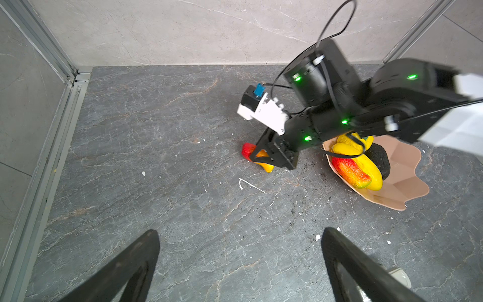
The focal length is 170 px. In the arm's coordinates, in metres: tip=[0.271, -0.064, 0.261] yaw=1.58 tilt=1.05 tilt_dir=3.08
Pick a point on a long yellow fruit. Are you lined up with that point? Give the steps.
Long yellow fruit: pixel (341, 148)
Spot straight below the gripper: (222, 257)
Error right in the image ≈ 0.267 m
Error up in the image ≈ 0.201 m
Image right, in the arm's axes = (cos(yaw), sin(yaw)) = (cos(1.58), sin(1.58)) = (-0.009, 1.000)
Image up, in the arm's axes = (-sin(yaw), cos(yaw)) = (-1.000, -0.009)
Move = error right * image right + error up * image up = 0.267 * (-0.009, 1.000) + 0.201 * (-1.000, -0.009) = (-0.203, 0.265) m
New position = tip + move = (0.271, -0.064) + (-0.203, 0.265) = (0.068, 0.201) m
Length of the move = sqrt((-0.203)^2 + 0.265^2) = 0.334 m
Lined up (within 0.02 m)? 0.334 >= 0.02, so no
